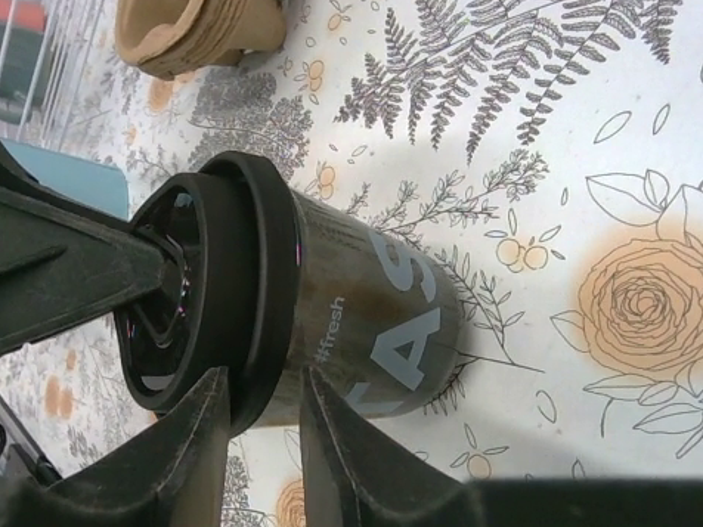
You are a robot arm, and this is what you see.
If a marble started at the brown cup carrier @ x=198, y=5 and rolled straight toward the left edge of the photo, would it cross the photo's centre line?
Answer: no
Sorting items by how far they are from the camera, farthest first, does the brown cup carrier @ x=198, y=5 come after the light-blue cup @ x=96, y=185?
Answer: yes
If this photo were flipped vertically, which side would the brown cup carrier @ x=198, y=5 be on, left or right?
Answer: left
